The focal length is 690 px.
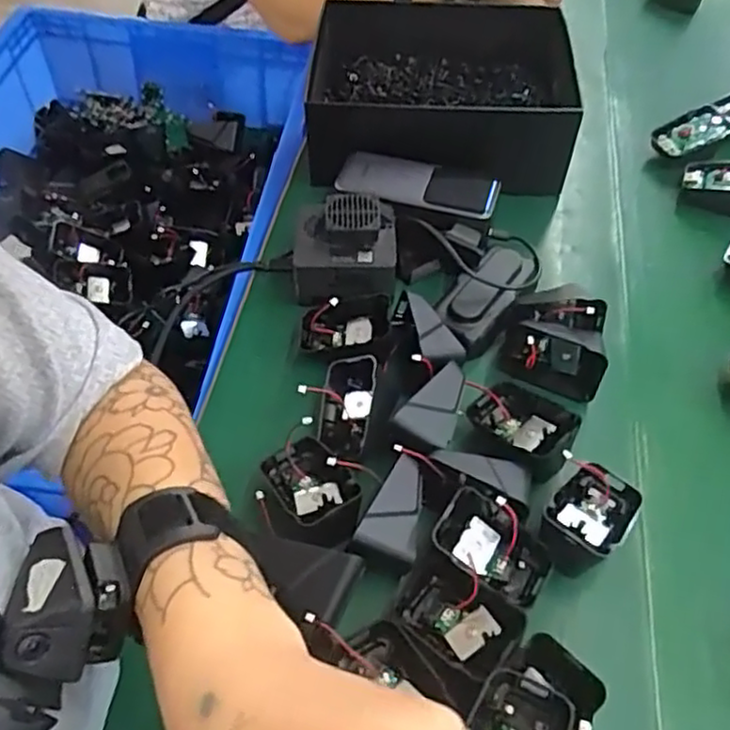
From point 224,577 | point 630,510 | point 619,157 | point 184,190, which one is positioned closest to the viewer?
point 224,577

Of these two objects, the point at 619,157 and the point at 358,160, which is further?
the point at 619,157

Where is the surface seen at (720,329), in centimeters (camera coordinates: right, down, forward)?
(28.1, -2.8, 54.6)

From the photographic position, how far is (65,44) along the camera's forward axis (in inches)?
35.69

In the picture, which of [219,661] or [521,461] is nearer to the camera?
[219,661]

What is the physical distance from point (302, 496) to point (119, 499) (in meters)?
0.149

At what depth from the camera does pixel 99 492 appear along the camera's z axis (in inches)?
12.20

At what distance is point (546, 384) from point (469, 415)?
2.93 inches

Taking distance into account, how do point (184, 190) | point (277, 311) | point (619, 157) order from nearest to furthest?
1. point (277, 311)
2. point (619, 157)
3. point (184, 190)

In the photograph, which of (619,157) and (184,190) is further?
(184,190)

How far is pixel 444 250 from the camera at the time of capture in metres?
0.544

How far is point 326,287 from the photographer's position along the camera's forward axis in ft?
1.726

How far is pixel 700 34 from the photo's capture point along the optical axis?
0.886 m

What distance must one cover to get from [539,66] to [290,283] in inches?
13.56

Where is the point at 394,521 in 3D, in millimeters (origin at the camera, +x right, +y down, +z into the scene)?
(17, 90, 396)

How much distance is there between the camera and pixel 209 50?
89.7 centimetres

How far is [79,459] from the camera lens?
0.328 m

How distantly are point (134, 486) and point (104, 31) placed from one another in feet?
2.644

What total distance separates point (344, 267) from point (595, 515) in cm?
24.3

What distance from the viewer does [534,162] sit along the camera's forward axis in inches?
23.94

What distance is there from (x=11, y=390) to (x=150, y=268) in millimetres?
450

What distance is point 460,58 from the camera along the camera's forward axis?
0.705 m

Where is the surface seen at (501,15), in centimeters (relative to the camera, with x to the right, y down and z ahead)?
(13.2, -33.7, 66.6)
